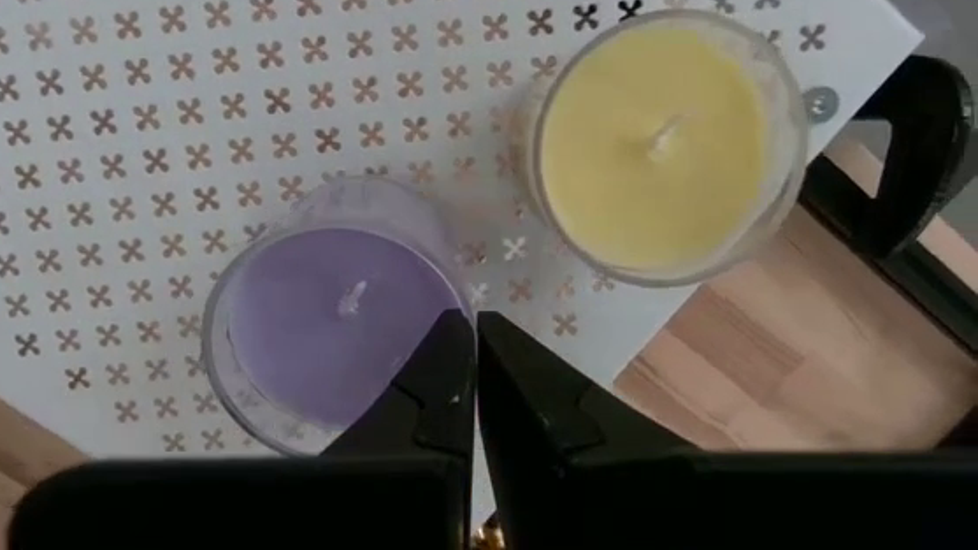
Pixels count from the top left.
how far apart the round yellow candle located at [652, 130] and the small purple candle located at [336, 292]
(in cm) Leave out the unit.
6.5

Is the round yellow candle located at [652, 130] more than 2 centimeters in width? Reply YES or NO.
YES.

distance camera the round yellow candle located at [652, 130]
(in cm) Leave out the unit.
10.4

